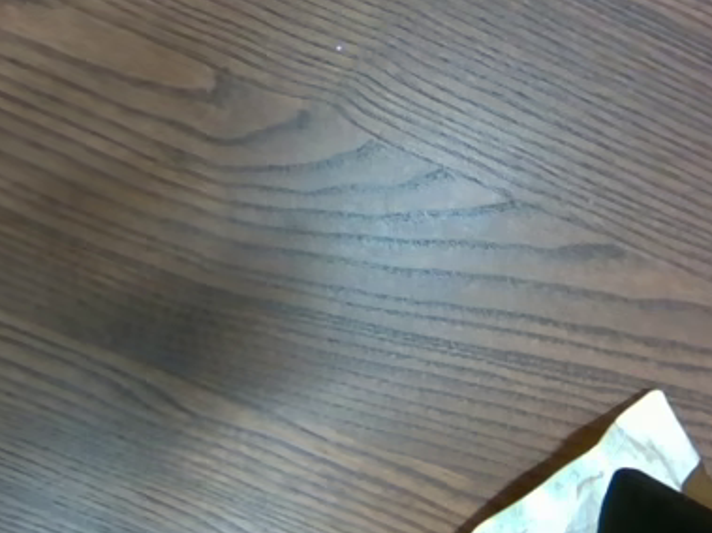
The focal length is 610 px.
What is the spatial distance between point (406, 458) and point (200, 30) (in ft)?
0.652

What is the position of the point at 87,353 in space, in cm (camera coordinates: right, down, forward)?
(-11.2, 3.6, 24.0)

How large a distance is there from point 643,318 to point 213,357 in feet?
0.614

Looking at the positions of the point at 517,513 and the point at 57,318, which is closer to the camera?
the point at 57,318

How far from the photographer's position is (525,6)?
258mm

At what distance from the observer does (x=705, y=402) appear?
29.4 centimetres

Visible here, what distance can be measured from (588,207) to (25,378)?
247mm

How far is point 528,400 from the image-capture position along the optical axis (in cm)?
27.9

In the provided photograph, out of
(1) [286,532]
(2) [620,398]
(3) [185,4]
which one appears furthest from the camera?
(2) [620,398]

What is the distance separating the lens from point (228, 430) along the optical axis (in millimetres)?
255

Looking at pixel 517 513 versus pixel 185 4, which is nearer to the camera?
pixel 185 4

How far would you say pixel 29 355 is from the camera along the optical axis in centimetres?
23.5

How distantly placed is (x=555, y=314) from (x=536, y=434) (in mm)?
54

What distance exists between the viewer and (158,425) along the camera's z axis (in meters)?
0.249

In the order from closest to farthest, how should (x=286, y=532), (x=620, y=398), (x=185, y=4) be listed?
1. (x=185, y=4)
2. (x=286, y=532)
3. (x=620, y=398)

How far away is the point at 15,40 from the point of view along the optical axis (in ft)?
0.727

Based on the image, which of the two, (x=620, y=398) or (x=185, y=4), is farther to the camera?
(x=620, y=398)

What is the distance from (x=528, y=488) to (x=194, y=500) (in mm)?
150

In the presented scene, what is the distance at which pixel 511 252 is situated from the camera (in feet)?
0.883

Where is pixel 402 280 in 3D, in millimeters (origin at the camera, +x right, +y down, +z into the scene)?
(19, 6, 262)

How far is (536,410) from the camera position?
280 mm

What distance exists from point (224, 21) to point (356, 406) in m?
0.167

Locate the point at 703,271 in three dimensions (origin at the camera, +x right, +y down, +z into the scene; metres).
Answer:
(0.148, 0.002, 0.286)
